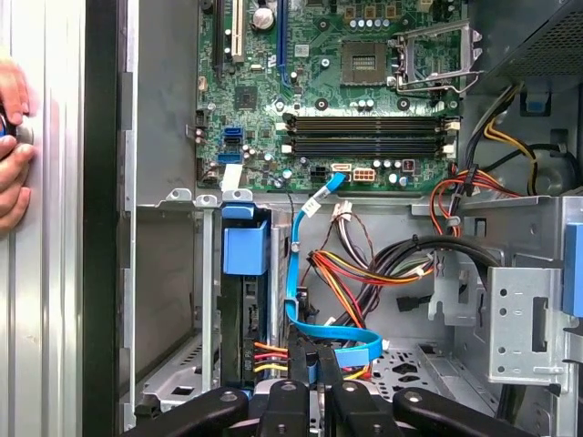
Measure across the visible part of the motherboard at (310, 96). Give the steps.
Physical size ≈ 24.7 cm
Endpoints: (197, 96), (459, 96)
Size in pixels = 459 − 197 = 262 px
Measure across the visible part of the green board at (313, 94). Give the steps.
Physical size ≈ 24.5 cm
Endpoints: (196, 93), (457, 96)
Size in pixels = √((457 − 196)² + (96 − 93)²) = 261 px
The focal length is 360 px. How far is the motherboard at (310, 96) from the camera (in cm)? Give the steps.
Distance = focal length × physical size ÷ size in pixels = 360 × 24.7 ÷ 262 = 33.9 cm
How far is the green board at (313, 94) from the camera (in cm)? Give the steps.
Distance = focal length × physical size ÷ size in pixels = 360 × 24.5 ÷ 261 = 33.8 cm
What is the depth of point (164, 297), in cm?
29.1
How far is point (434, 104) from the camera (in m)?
0.330
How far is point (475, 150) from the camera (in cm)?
33.5
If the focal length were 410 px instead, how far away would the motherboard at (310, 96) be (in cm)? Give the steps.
Distance = focal length × physical size ÷ size in pixels = 410 × 24.7 ÷ 262 = 38.7 cm
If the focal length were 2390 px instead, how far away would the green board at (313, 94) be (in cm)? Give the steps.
Distance = focal length × physical size ÷ size in pixels = 2390 × 24.5 ÷ 261 = 224.3 cm
